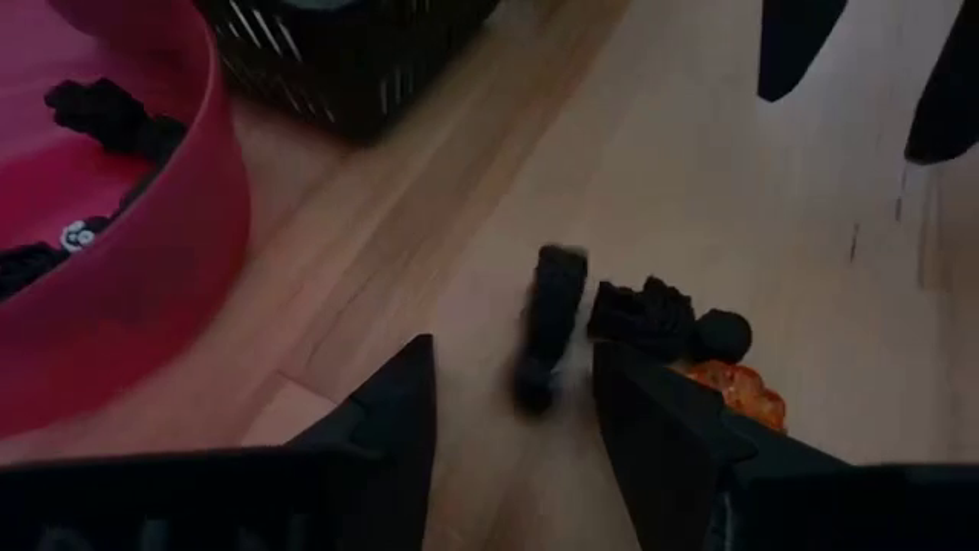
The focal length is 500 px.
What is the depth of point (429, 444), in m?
0.090
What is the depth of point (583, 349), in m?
0.114
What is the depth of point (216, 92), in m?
0.103
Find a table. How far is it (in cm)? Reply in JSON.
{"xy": [796, 244], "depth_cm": 13.1}
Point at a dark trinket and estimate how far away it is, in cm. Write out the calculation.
Location: (545, 320)
Edges: (529, 415), (566, 246)
Size in the image = sqrt((566 - 529)^2 + (415 - 246)^2) = 173 px
True size: about 3.9 cm
Depth = focal length * true size / size in the image = 500 * 3.9 / 173 = 11.3 cm
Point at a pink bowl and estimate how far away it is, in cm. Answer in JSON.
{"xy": [138, 230], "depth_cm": 8.8}
